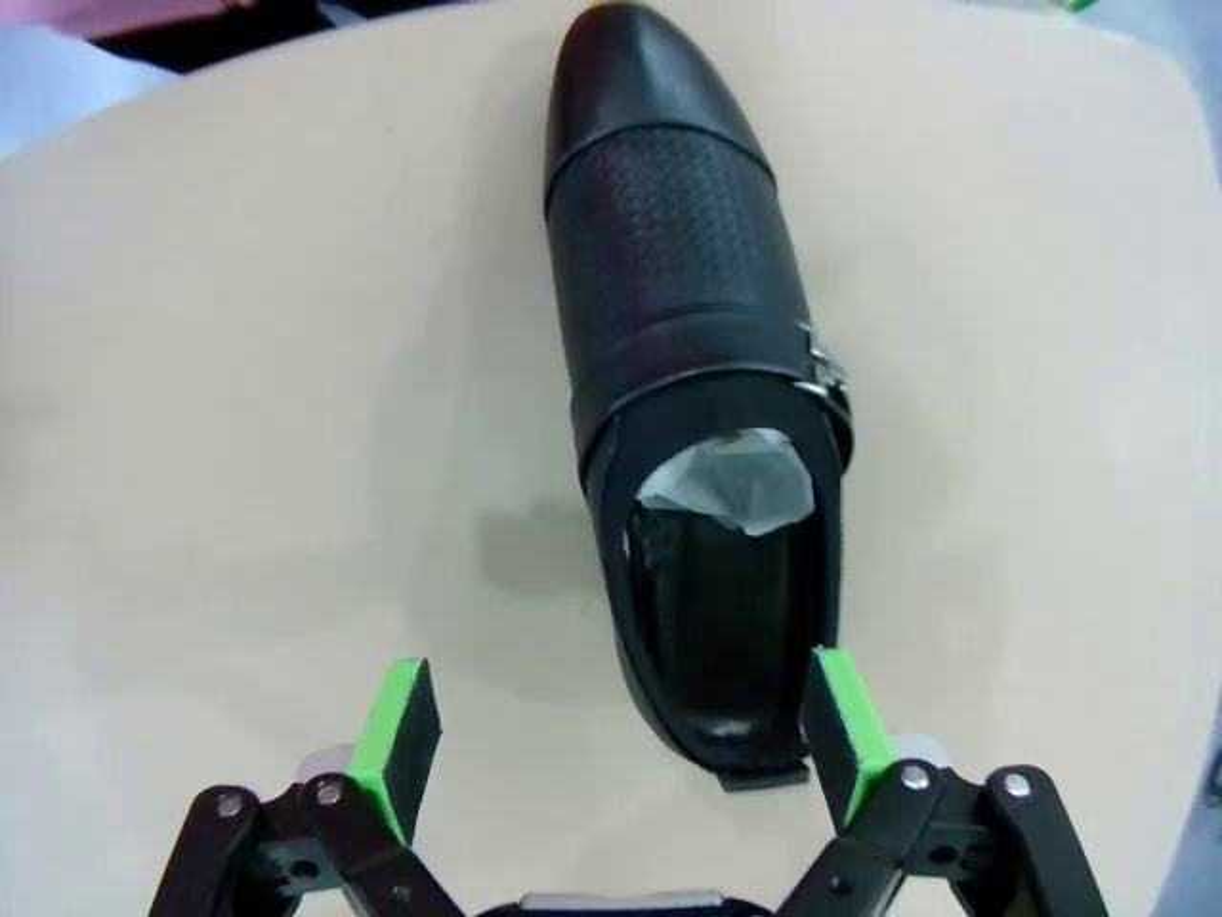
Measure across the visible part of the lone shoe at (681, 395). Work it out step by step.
Real size ≈ 7.6 cm
Endpoints: (572, 410), (840, 375)
Apparent size = √((840 − 572)² + (410 − 375)²) = 270 px
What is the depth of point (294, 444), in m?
0.26
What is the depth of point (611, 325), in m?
0.19
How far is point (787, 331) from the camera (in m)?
0.19
